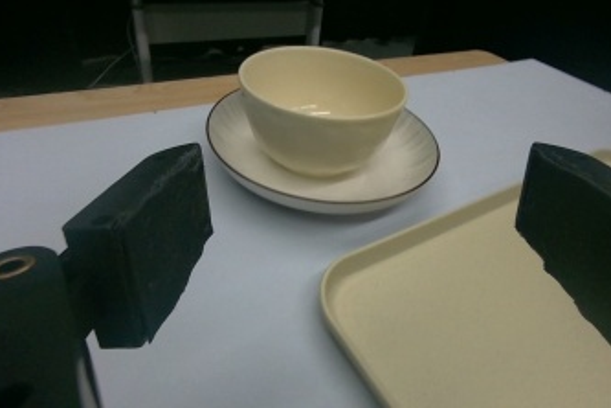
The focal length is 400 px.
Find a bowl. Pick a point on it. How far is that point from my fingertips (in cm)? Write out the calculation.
Where the fingertips would meet: at (355, 170), depth ≈ 10.8 cm
Bowl: at (322, 96), depth ≈ 34.6 cm
Ahead = object depth - fingertip depth = 34.6 - 10.8 = 23.8 cm
Right of the fingertips ≈ -1.8 cm
Down from the fingertips ≈ -7.4 cm
Distance = √(ahead² + right² + down²) = √(23.8² + (-1.8)² + (-7.4)²) = 25.0 cm
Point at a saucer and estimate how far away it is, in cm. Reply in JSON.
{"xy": [366, 182], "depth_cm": 31.3}
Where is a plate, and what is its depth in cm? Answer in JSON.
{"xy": [463, 331], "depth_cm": 22.0}
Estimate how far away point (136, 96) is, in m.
0.410
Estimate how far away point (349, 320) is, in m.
0.214
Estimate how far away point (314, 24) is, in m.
1.745
